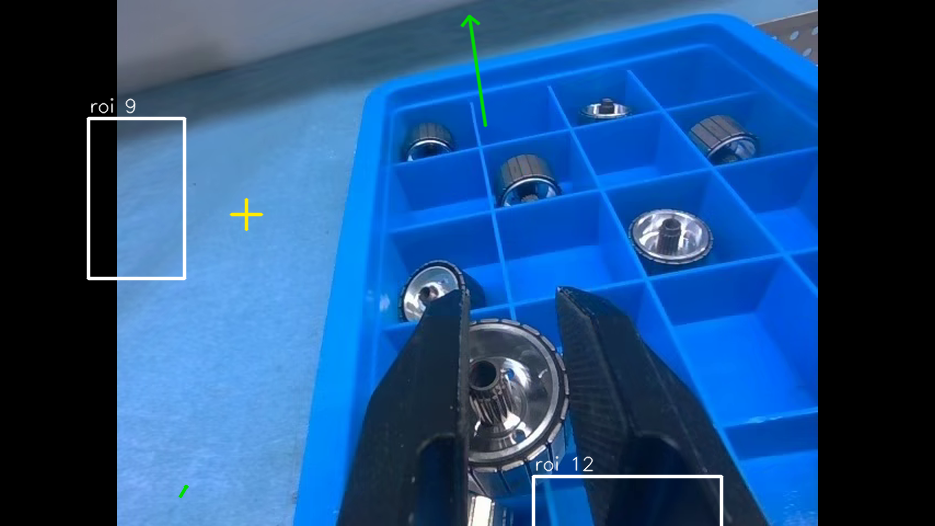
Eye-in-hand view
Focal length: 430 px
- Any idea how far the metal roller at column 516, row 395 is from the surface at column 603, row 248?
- 4.8 in.
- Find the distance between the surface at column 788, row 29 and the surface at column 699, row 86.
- 3.6 in.
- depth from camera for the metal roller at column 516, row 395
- 4.1 in.
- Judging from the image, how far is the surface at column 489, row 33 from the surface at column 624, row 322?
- 17.7 in.
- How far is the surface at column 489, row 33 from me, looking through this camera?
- 17.7 in.
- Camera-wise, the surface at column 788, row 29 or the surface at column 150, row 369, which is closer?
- The surface at column 150, row 369.
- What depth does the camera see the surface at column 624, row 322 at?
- 3.1 in.
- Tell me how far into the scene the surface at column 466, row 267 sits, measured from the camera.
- 8.6 in.
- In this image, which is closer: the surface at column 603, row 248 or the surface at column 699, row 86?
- The surface at column 603, row 248.
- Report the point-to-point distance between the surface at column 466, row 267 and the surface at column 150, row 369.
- 7.1 in.
